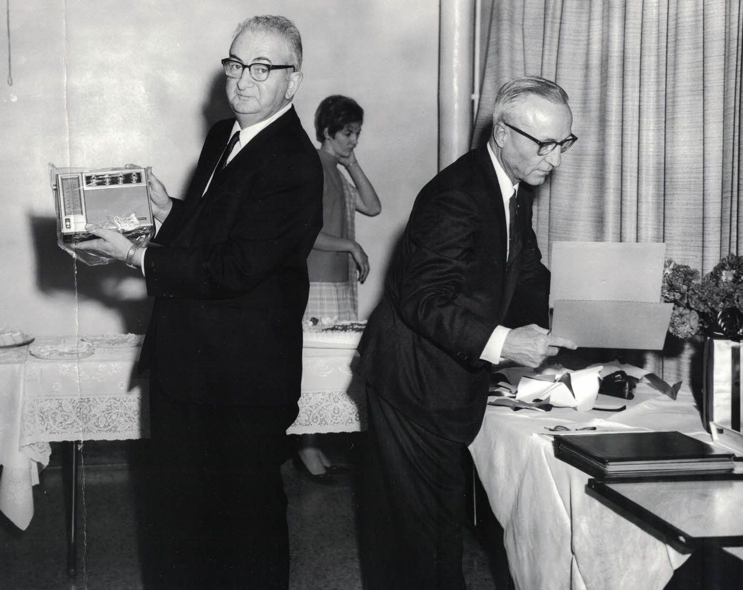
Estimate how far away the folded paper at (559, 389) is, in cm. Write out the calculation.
Endpoints: (520, 379), (599, 390)
Actual span ≈ 21.1 cm
Span in the image = √((599 - 520)² + (390 - 379)²) = 80 px
Focal length ≈ 710 px
Distance = focal length · actual span / span in the image = 710 · 21.1 / 80 = 187.3 cm
